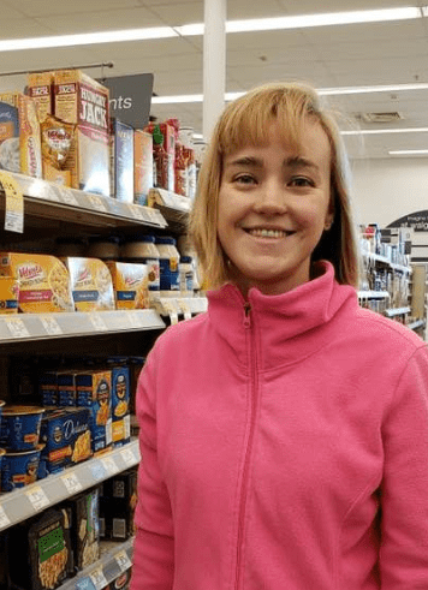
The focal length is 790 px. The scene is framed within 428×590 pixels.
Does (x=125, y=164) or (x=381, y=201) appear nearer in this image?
(x=125, y=164)

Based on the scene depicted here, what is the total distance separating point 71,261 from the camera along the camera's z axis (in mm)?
2119

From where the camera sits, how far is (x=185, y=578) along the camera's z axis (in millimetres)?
1211

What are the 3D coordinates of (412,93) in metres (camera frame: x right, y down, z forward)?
(2.73, -2.74, 11.07)

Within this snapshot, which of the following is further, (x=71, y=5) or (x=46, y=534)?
(x=71, y=5)

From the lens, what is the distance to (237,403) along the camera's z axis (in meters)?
1.19

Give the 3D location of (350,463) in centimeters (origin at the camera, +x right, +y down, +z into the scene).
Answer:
(19, 24, 109)

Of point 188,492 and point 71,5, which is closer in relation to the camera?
point 188,492

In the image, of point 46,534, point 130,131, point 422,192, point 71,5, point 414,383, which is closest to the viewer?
point 414,383

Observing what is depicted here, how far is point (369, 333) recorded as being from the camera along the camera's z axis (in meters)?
1.17

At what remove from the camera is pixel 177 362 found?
4.31ft

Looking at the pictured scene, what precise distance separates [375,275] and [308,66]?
2.79 m

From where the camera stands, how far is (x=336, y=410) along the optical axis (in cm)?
113

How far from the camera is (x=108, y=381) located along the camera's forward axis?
7.72 ft

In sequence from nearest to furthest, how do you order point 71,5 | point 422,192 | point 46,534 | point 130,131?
point 46,534 < point 130,131 < point 71,5 < point 422,192

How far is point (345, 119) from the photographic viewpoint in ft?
4.49

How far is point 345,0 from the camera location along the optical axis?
298 inches

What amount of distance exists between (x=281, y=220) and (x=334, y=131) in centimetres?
18

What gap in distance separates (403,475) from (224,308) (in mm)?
380

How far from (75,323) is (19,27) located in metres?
7.37

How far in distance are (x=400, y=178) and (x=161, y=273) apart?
15.2 m

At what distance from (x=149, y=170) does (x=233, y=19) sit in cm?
617

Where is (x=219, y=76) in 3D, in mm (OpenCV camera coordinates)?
(46, -1642, 6198)
